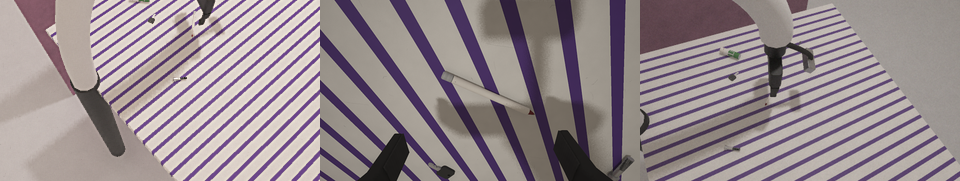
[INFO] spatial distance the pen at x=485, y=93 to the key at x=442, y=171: 0.14 m
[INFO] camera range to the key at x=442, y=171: 0.23 m
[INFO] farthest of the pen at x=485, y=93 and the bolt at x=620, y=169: The bolt
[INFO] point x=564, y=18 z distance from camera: 0.14 m
